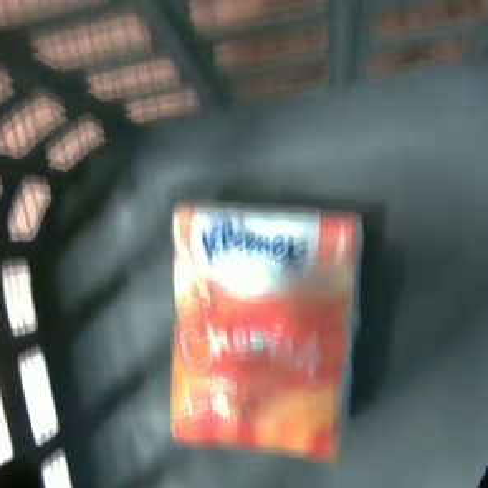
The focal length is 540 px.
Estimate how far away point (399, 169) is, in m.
0.169
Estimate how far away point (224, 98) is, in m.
0.152
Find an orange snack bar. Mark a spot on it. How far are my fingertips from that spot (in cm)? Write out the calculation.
Where the fingertips would meet: pixel (248, 487), depth ≈ 9.5 cm
Orange snack bar: pixel (267, 267), depth ≈ 15.1 cm
Ahead = object depth - fingertip depth = 15.1 - 9.5 = 5.6 cm
Right of the fingertips ≈ 0.5 cm
Down from the fingertips ≈ -4.2 cm
Straight-line distance = √(ahead² + right² + down²) = √(5.6² + 0.5² + (-4.2)²) = 7.0 cm
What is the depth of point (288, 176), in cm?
17.4
